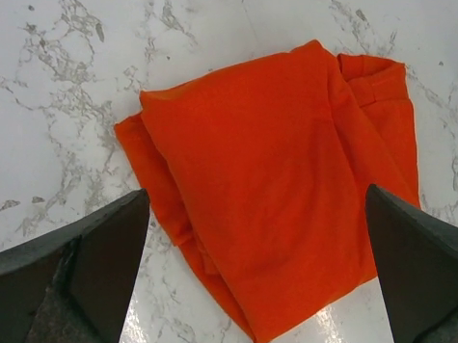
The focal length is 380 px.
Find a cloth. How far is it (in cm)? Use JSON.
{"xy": [257, 156], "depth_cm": 29.1}
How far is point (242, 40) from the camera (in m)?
0.354
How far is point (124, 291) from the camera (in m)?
0.123
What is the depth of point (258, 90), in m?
0.298
